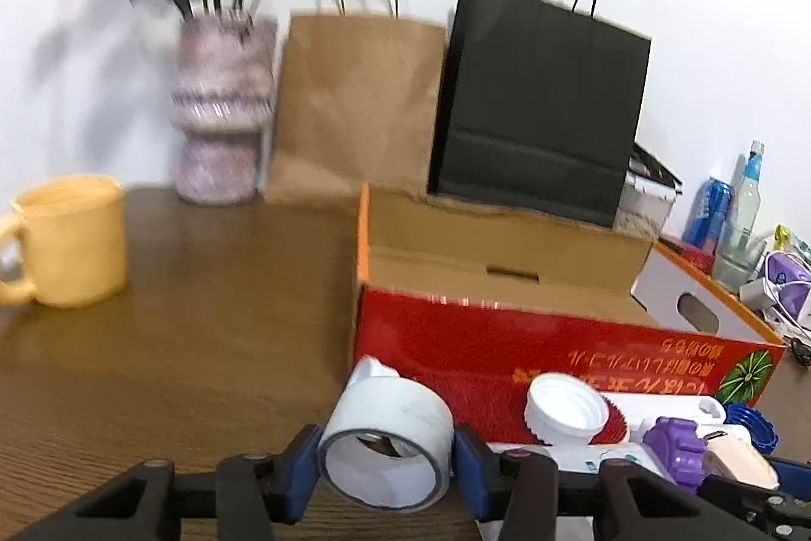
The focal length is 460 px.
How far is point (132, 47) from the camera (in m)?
0.51
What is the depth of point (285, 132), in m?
0.55
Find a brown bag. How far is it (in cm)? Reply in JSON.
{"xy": [358, 85], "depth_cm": 51.8}
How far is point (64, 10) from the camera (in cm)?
45.2
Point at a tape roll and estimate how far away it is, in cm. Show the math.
Position in the image: (396, 409)
Edges: (323, 435), (449, 450)
Span in pixels = √((449 − 323)² + (450 − 435)²) = 127 px
Physical span ≈ 3.8 cm
Distance = focal length × physical span / span in pixels = 460 × 3.8 / 127 = 13.8 cm
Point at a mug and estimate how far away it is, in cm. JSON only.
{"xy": [69, 223], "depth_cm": 25.7}
